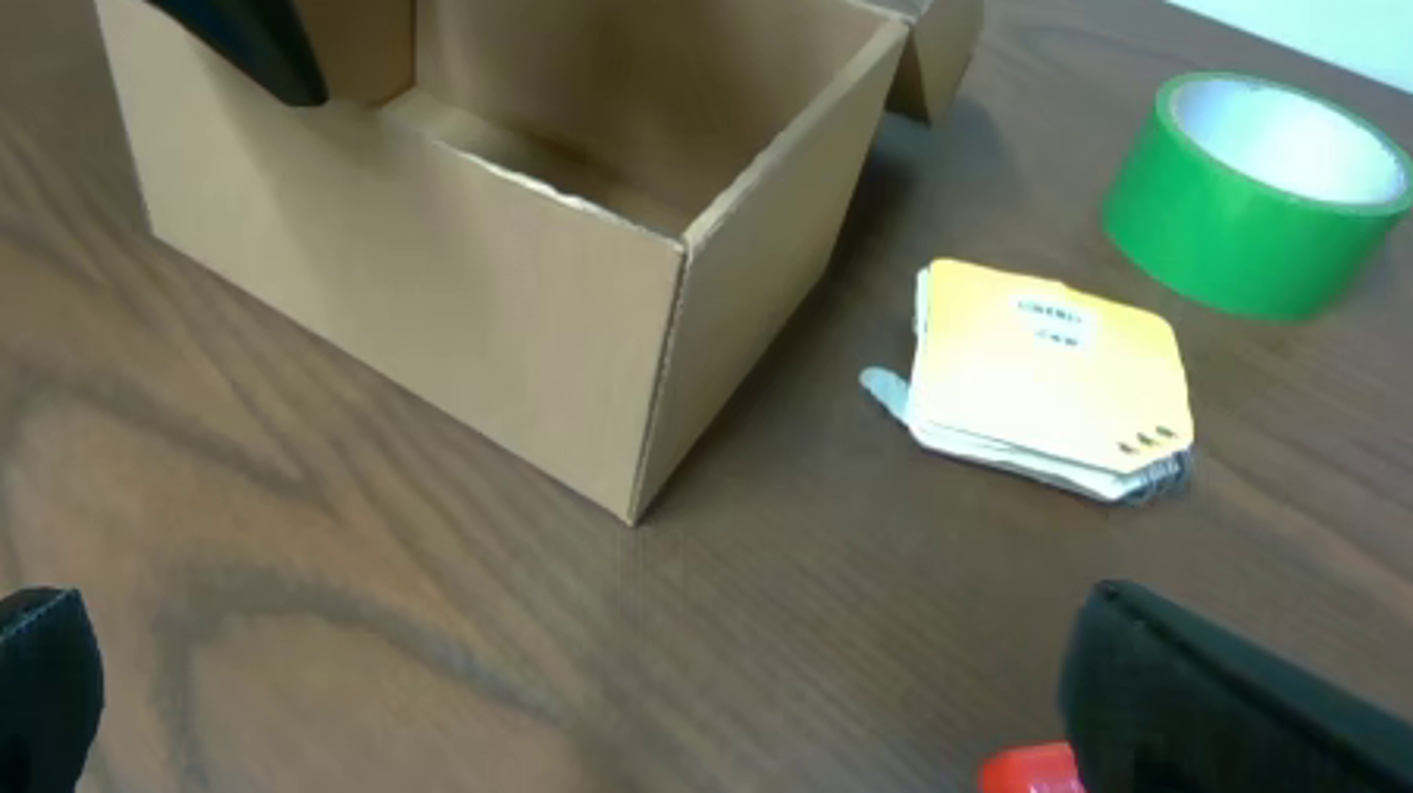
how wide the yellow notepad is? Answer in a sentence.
The yellow notepad has a width of 0.080 m.
